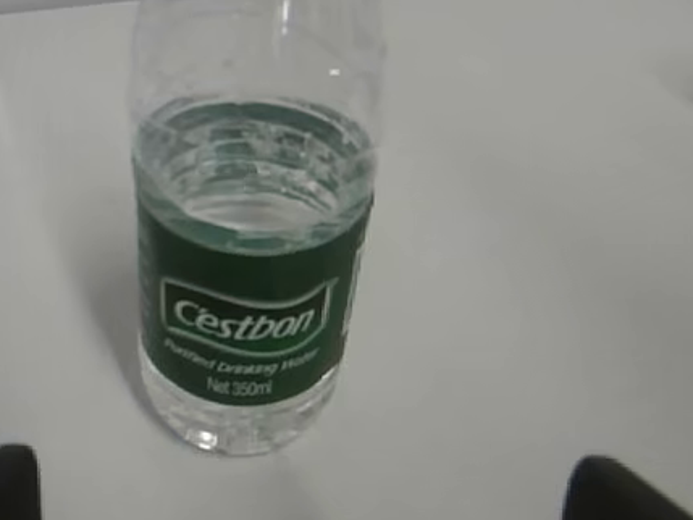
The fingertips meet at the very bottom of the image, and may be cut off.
the bottle seen at x=254, y=130 offset from the jaw tips along pointing direction = 0.088 m
the green label seen at x=239, y=328 left-right offset from the fingertips = 0.016 m to the left
the bottle seen at x=254, y=130 horizontal offset from tool tip = 0.013 m to the left
fingers-to-bottle seen at x=254, y=130 vertical offset, tool frame = 0.041 m up
lens-to-green label seen at x=239, y=328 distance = 0.184 m
